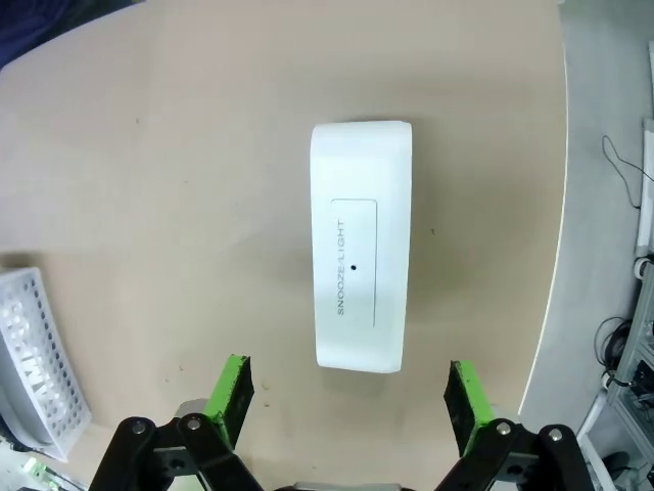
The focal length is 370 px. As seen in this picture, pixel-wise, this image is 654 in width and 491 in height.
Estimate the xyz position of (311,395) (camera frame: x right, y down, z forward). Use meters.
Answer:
(-0.014, 0.117, 0.292)

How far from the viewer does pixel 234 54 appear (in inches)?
8.66

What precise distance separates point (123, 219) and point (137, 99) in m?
0.096

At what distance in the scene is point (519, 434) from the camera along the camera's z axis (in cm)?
9.7

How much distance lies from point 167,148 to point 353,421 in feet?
0.873

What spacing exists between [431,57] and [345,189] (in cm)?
11.8

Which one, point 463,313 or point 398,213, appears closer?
point 398,213

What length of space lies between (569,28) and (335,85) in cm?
112.3

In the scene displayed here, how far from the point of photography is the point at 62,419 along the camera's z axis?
30.4cm

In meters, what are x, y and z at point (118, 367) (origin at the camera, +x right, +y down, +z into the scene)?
(-0.210, 0.113, 0.317)

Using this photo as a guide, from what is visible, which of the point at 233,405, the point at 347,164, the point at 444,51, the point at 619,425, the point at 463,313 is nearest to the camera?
the point at 233,405

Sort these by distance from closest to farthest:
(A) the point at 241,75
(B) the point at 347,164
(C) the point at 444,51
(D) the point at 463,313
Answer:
(B) the point at 347,164, (C) the point at 444,51, (A) the point at 241,75, (D) the point at 463,313

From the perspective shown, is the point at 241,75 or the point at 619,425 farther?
the point at 619,425

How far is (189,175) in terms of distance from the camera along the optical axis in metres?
0.250

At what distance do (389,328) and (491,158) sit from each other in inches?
5.12

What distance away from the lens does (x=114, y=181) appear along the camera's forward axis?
25.9 cm

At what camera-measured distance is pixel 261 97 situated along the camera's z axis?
0.227 meters

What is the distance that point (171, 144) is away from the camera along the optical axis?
24.4 cm

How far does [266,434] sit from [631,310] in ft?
4.753

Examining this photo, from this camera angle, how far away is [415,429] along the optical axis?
29.1 cm

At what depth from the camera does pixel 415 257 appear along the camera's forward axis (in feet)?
0.807

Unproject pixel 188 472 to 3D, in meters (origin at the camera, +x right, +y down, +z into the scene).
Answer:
(-0.044, 0.068, 0.096)
